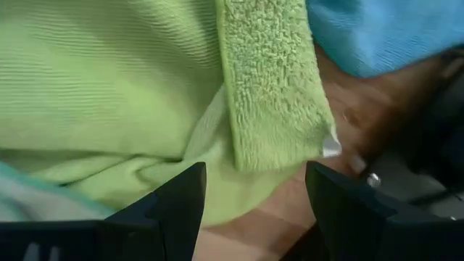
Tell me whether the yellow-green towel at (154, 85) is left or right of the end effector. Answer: The lateral correction needed for the yellow-green towel at (154, 85) is to the left.
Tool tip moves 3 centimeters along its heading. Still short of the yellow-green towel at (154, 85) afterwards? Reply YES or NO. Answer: YES.
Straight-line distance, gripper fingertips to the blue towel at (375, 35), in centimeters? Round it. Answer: The blue towel at (375, 35) is located 11 centimeters from the end effector's fingertips.
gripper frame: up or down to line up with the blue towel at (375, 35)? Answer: In the gripper frame, the vertical direction toward the blue towel at (375, 35) is up.
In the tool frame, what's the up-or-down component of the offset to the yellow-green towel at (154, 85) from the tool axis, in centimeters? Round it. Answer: Aligning the fingers with the yellow-green towel at (154, 85), as seen in the wrist camera, takes a vertical move of 3 centimeters up.
